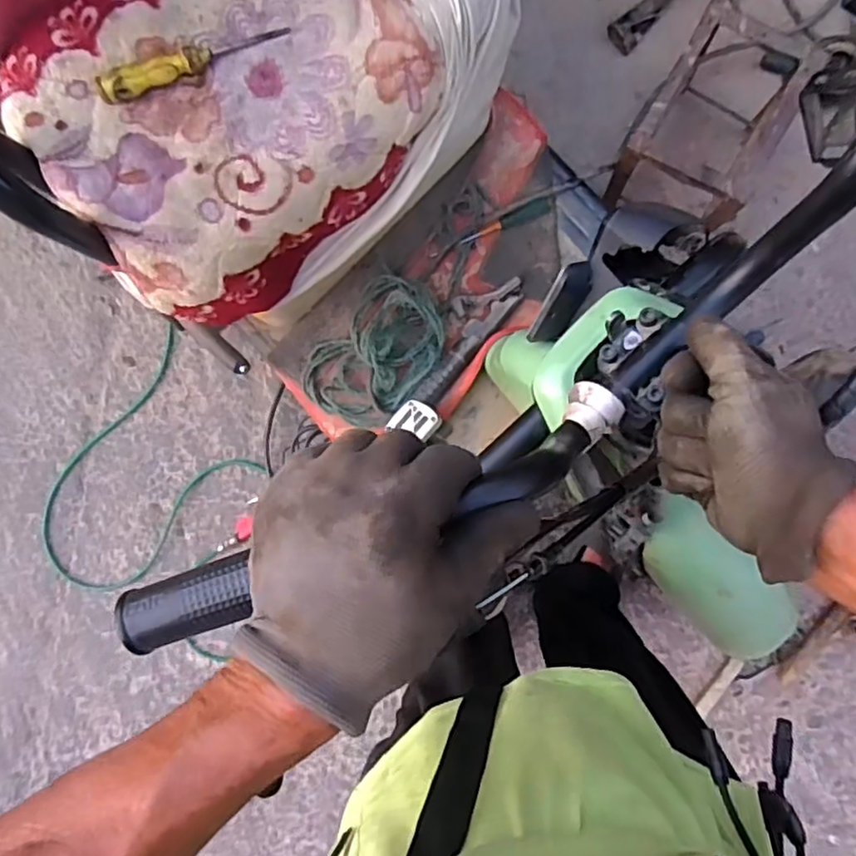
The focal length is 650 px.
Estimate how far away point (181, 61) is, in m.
0.674
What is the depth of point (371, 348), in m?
1.016
